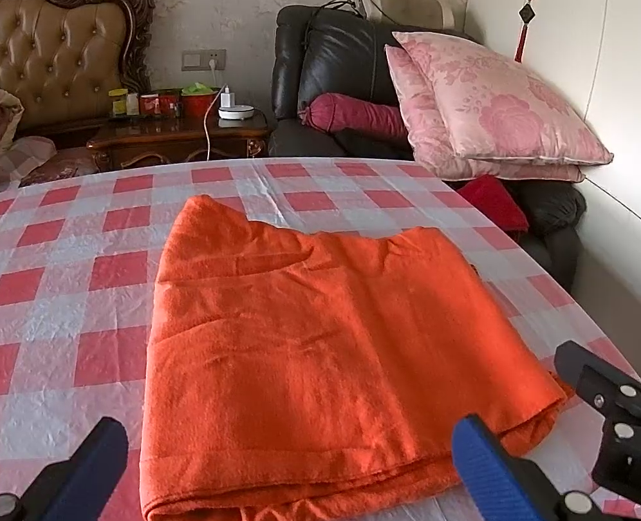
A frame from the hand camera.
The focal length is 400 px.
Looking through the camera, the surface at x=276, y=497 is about 7.0 inches away.
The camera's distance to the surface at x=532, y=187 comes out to 39.6 inches.
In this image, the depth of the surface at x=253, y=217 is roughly 17.8 inches.
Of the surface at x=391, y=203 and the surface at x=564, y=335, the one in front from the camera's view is the surface at x=564, y=335.
